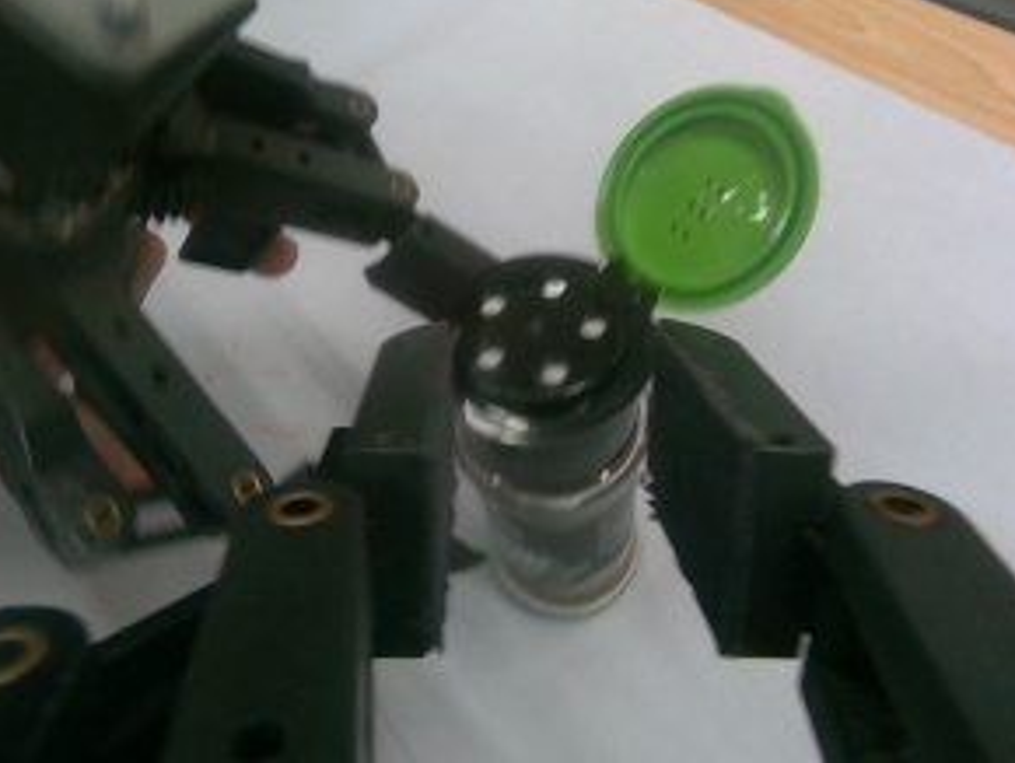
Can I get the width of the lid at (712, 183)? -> Somewhere near 1.4 in.
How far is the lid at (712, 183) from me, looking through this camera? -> I'd estimate 5.2 in.
